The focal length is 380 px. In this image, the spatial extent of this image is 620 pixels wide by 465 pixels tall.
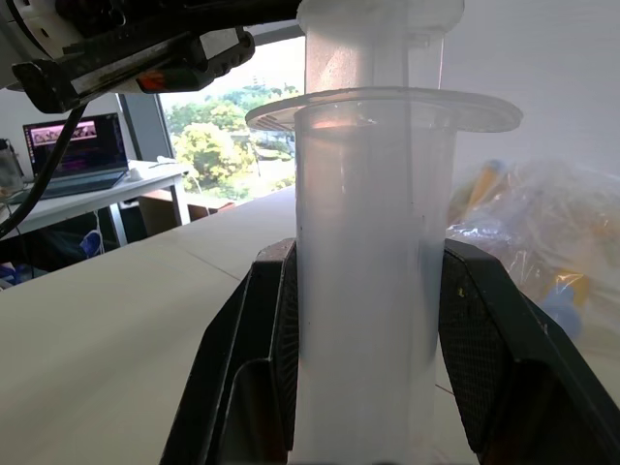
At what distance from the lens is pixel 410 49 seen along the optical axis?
0.250ft

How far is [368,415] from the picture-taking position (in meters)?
0.09

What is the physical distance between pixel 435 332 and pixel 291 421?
0.120 feet

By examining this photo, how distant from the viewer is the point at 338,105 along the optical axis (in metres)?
0.07

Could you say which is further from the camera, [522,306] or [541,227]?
[541,227]

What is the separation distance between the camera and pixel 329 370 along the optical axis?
0.09 m

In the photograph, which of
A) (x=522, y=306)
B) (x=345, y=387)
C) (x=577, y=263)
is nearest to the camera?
(x=522, y=306)

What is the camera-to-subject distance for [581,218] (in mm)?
364

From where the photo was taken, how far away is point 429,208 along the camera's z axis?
0.08 metres

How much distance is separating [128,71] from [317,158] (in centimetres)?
7.0

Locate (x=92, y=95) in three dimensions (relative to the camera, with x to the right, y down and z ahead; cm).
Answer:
(-5.8, -3.8, 10.5)

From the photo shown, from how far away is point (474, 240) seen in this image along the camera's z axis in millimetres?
352

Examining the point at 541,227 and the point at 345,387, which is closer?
the point at 345,387

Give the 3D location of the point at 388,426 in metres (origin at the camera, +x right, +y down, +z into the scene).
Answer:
(0.019, 0.044, 0.087)

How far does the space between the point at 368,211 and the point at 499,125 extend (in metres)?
0.04

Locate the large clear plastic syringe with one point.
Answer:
[373,270]

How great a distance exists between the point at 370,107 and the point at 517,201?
374 millimetres

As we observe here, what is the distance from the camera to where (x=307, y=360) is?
0.09 metres
